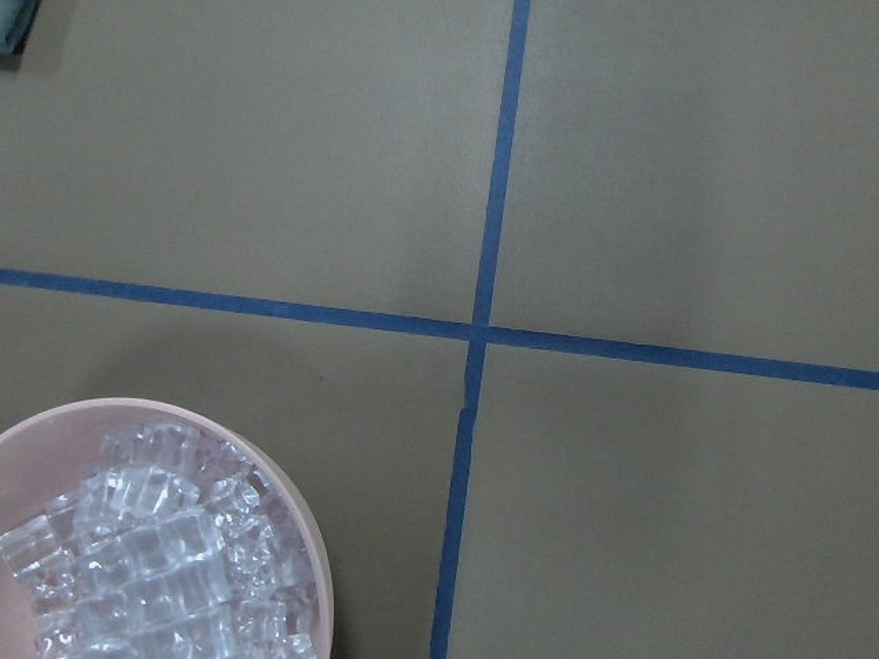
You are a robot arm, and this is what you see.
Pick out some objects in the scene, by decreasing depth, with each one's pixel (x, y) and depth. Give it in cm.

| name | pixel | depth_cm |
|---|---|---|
| clear plastic block | [52, 585] | 33.2 |
| clear plastic block | [22, 548] | 33.0 |
| pink bowl | [44, 456] | 31.9 |
| clear plastic block | [232, 500] | 31.9 |
| clear plastic block | [106, 615] | 31.8 |
| clear plastic block | [109, 566] | 31.7 |
| clear plastic block | [154, 492] | 31.6 |
| clear plastic block | [155, 600] | 31.5 |
| clear plastic block | [201, 585] | 31.5 |
| clear plastic block | [146, 552] | 31.4 |
| clear plastic block | [256, 622] | 31.4 |
| clear plastic block | [192, 534] | 31.3 |
| clear plastic block | [294, 564] | 31.0 |

